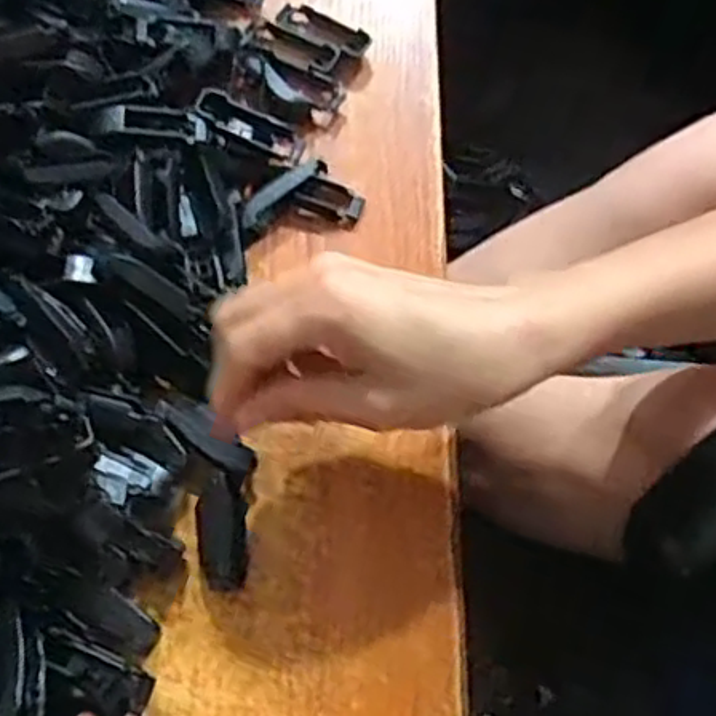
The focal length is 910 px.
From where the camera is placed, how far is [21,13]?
418mm

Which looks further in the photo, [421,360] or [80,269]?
[80,269]

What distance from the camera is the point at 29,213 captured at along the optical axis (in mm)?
388

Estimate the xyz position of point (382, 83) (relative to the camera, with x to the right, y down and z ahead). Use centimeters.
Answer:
(1.1, -14.4, 47.1)

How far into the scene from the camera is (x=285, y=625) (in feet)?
1.261

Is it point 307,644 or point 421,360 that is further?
point 307,644

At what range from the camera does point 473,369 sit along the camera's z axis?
0.321 metres

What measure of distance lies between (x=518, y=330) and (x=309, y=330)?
0.238 ft

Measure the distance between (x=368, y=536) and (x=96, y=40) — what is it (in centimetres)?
27.4

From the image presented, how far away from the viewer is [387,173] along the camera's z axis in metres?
0.454

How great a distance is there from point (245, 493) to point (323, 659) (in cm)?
7.5

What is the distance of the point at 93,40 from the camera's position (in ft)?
1.414

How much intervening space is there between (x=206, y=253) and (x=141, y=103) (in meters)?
0.079

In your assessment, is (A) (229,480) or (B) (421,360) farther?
(A) (229,480)

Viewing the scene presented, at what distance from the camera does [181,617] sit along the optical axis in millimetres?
386

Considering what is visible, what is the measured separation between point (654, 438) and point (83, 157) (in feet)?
0.909

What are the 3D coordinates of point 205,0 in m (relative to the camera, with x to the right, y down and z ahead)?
(-0.084, -0.195, 0.474)

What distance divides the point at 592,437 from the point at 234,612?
7.02 inches

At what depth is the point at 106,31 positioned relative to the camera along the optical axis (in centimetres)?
44.5

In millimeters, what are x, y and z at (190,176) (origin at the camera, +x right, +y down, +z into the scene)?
(-83, -89, 428)

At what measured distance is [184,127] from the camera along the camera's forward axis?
418mm
